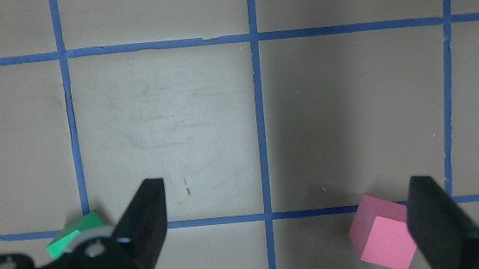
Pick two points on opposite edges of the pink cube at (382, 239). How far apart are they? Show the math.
True size: about 8.0 cm
Edges: (376, 264), (393, 202)
Size in the image = sqrt((393 - 376)^2 + (264 - 202)^2) = 64 px
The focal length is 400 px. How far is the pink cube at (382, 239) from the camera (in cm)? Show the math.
Distance = focal length * true size / size in the image = 400 * 8.0 / 64 = 50.0 cm
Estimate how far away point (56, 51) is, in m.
0.508
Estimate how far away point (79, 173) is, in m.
0.533
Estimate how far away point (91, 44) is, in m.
0.506
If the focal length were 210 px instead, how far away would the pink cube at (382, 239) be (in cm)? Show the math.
Distance = focal length * true size / size in the image = 210 * 8.0 / 64 = 26.2 cm
